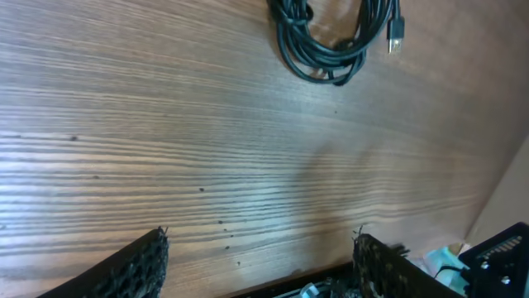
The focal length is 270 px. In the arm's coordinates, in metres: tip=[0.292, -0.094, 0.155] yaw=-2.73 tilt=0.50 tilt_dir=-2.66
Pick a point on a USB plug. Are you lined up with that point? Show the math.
USB plug: at (395, 24)
Spot straight below the gripper: (169, 116)
Offset right in the image ≈ 0.209 m
Offset up in the image ≈ 0.076 m
Image right, in the arm's axes = (cos(yaw), sin(yaw)) = (cos(-2.73), sin(-2.73)) = (-0.916, -0.400)
Image up, in the arm's axes = (-sin(yaw), cos(yaw)) = (0.400, -0.916)
Move = offset right × image right + offset up × image up = 0.209 × (-0.916, -0.400) + 0.076 × (0.400, -0.916) = (-0.161, -0.153) m
Target = tip + move = (0.292, -0.094) + (-0.161, -0.153) = (0.131, -0.247) m
Distance to move = √((-0.161)² + (-0.153)²) = 0.222 m
Lined up (within 0.02 m)? 0.222 ≥ 0.02, so no
